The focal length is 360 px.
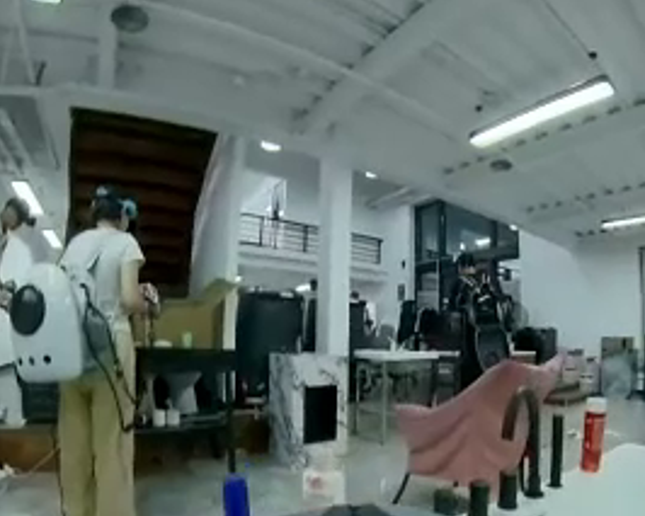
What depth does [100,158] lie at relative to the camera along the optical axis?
3225 mm

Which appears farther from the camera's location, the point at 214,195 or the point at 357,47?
the point at 214,195

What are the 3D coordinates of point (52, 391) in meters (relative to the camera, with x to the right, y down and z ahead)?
(-1.905, 0.852, 2.130)

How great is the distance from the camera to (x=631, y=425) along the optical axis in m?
3.186

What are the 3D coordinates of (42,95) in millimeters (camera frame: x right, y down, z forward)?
(-2083, -1291, 2363)

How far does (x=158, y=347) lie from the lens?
207.1 cm

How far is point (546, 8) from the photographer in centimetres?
188.5

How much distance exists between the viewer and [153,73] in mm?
2731

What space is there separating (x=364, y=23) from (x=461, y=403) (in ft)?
7.736

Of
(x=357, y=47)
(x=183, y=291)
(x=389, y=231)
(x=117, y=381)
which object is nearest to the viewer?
(x=117, y=381)

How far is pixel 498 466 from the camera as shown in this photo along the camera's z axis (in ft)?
4.337

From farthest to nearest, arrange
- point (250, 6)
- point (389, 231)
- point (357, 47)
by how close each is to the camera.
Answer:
point (389, 231) > point (357, 47) > point (250, 6)

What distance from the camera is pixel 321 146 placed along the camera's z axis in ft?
11.428

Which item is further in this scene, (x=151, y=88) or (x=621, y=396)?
(x=621, y=396)

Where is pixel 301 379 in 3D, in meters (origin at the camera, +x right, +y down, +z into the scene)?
(-0.152, 0.851, 2.479)

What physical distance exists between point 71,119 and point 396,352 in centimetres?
360.5

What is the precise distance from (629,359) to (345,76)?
6.075 metres

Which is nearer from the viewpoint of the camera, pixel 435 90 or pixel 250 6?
pixel 250 6

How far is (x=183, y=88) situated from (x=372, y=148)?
6.282ft

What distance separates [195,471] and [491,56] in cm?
361.2

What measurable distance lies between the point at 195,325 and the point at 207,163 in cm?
182.2

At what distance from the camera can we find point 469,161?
4.047m

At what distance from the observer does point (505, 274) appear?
6534mm
